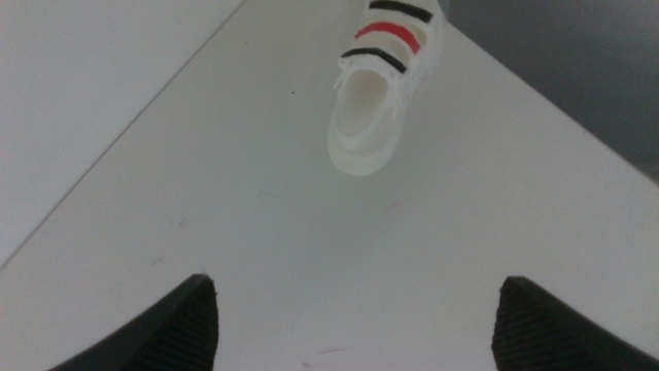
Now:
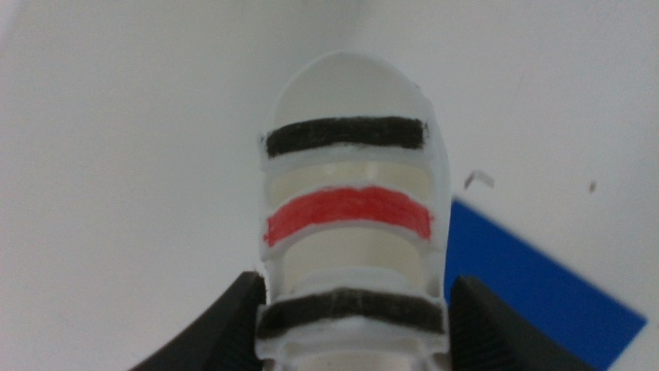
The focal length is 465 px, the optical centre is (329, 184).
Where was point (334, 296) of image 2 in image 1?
moved
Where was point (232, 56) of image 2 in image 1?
out of view
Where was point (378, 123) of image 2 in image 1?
moved
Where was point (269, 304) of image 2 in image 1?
on the gripper
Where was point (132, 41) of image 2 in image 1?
out of view
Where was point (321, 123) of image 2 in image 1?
moved
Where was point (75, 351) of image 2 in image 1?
out of view
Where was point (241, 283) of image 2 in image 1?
on the gripper
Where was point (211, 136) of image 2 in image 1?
out of view
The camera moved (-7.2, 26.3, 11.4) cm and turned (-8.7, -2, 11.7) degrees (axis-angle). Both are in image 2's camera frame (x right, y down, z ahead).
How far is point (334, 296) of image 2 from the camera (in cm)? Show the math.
In image 1: it moved, so can't triangulate
Estimated depth ≈ 9.9 cm
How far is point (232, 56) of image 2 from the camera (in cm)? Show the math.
In image 1: out of view, so can't triangulate
Estimated depth ≈ 25.9 cm
